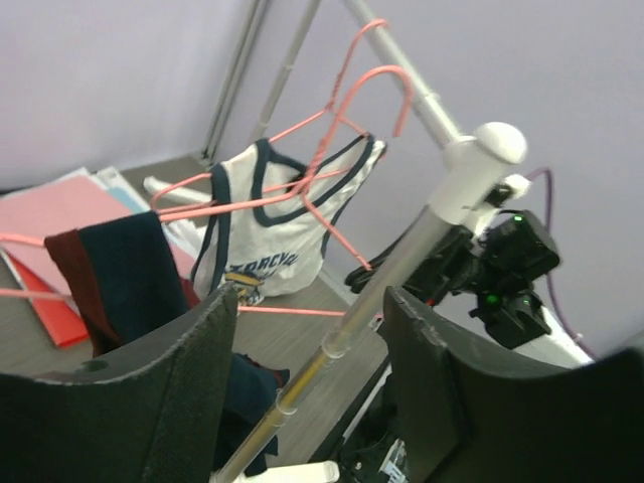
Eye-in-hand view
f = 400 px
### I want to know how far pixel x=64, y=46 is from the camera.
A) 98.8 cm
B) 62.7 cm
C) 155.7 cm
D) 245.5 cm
B

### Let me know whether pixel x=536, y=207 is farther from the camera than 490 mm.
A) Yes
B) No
A

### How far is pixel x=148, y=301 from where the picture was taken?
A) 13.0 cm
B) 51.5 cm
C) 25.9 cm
C

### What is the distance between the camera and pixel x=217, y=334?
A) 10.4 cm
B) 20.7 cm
A

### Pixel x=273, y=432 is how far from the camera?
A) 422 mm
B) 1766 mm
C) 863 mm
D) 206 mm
A

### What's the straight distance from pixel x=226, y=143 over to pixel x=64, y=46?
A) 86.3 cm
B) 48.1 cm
B

